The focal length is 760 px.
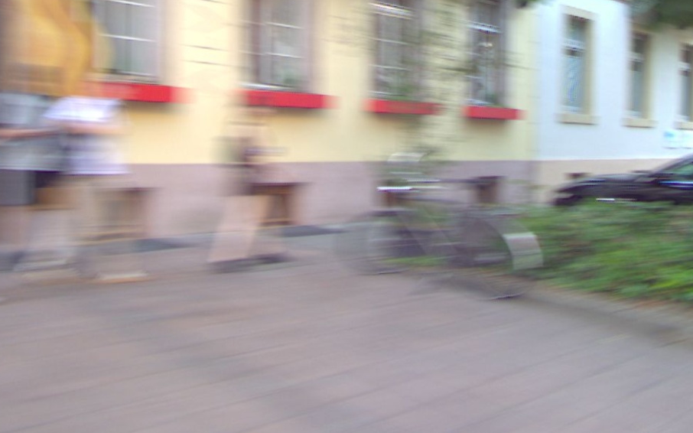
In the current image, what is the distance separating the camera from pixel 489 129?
1342 cm

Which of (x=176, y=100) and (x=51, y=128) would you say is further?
(x=176, y=100)

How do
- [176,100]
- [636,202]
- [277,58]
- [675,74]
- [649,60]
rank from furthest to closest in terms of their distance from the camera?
[675,74] → [649,60] → [277,58] → [176,100] → [636,202]

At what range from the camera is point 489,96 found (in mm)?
13389

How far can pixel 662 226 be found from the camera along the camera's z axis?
7.45 meters

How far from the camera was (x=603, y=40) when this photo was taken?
16.1 meters

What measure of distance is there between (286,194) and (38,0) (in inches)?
169

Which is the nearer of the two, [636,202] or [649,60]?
[636,202]

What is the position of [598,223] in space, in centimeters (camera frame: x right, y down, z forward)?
(223, 5, 687)

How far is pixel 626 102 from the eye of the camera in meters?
16.9

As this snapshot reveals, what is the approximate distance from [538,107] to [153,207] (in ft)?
27.6

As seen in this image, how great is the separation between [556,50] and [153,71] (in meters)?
8.91

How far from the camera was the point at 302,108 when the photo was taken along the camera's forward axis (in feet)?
34.0

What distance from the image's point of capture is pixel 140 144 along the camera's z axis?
8.66 metres

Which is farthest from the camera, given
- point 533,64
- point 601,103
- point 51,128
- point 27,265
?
point 601,103

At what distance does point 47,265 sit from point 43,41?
2.65m

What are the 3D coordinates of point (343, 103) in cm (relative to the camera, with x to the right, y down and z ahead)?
(-4, -158, 1091)

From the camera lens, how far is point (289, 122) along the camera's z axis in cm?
1022

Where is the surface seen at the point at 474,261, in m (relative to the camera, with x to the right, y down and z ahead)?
(1.13, 0.37, 6.82)

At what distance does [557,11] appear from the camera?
48.4ft

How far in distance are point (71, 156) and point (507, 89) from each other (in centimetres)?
948

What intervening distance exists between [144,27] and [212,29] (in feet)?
2.76
